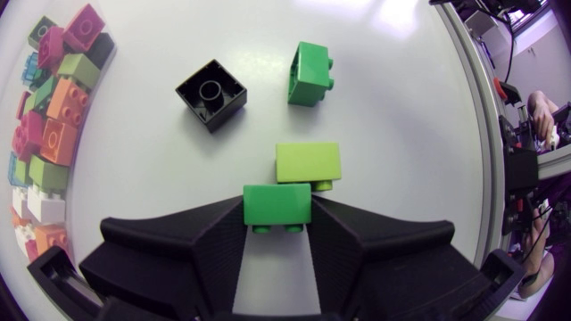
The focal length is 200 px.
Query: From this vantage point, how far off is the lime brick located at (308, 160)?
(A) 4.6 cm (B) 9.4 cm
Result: B
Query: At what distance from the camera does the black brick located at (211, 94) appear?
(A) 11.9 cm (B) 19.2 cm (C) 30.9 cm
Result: A
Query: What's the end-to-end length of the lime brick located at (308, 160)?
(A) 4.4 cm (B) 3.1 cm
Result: B
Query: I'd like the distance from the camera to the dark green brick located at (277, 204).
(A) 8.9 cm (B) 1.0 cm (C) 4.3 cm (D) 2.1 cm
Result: A
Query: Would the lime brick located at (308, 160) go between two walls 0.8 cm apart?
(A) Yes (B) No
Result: B
